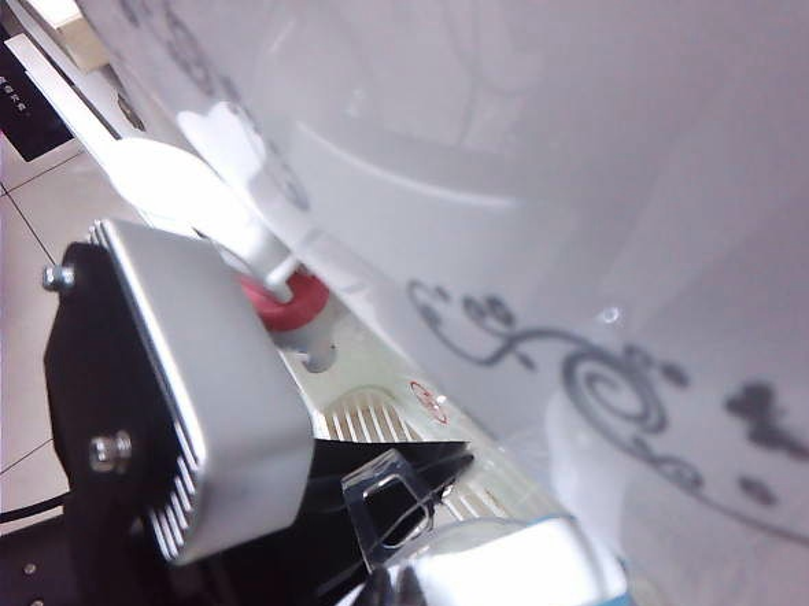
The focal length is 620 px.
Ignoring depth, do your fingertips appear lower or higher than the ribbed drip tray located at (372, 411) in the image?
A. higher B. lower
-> B
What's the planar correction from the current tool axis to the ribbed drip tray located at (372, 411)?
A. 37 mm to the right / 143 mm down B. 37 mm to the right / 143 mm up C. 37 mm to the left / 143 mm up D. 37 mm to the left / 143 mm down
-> D
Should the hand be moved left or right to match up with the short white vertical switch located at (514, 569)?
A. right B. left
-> A
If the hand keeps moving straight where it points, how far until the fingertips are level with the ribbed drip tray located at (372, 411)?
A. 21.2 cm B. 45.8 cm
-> A
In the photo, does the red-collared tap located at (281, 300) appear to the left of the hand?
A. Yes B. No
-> A
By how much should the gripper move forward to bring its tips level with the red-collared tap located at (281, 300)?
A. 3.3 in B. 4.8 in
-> A
